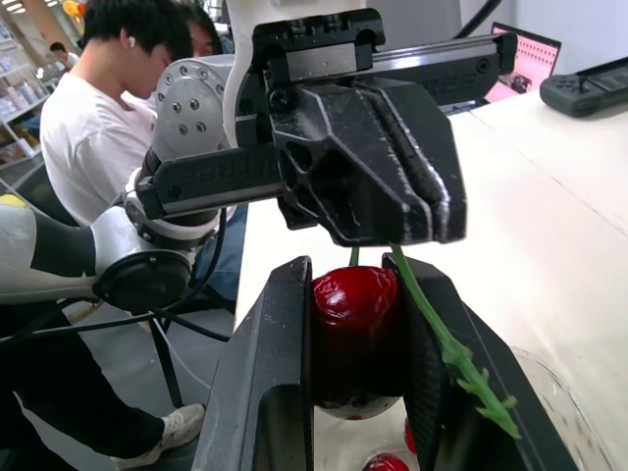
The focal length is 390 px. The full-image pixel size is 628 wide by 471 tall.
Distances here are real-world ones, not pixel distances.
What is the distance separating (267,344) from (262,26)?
3.42 inches

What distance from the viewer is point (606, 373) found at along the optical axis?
0.26 m

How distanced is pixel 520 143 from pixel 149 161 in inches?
18.89

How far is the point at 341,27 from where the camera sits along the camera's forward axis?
0.338ft

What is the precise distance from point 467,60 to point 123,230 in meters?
0.25

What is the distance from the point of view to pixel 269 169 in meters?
0.12

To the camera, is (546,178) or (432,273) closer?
(432,273)

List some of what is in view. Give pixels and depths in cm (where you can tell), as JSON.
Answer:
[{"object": "green stem", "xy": [447, 347]}, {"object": "dark red cherry", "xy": [355, 334], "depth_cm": 7.3}]

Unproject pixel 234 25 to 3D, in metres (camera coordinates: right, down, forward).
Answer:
(-0.024, -0.063, 0.114)

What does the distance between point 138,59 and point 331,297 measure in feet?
3.01

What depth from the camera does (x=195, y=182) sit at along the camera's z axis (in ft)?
0.40

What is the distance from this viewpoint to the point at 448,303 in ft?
0.23

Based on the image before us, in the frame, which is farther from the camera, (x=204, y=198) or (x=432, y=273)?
(x=204, y=198)

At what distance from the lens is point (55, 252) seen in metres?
0.26

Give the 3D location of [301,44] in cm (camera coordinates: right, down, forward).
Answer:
(-0.3, -5.2, 10.3)

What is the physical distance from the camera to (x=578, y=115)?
0.52 m

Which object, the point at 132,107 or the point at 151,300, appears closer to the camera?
the point at 151,300

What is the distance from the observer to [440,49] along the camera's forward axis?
11.0 cm
